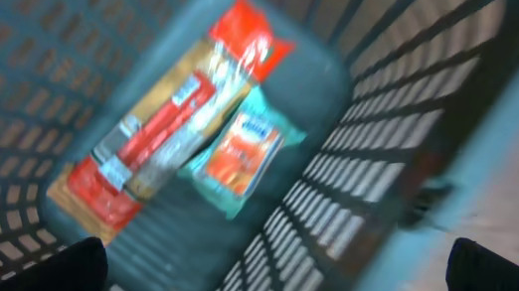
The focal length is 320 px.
For the mint-green packet versus the long red-labelled package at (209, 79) in the camera frame, the vertical direction is down.
The sideways direction that takes the gripper toward the long red-labelled package is left.
From the mint-green packet, the jaws are off to the right as seen in the photo.
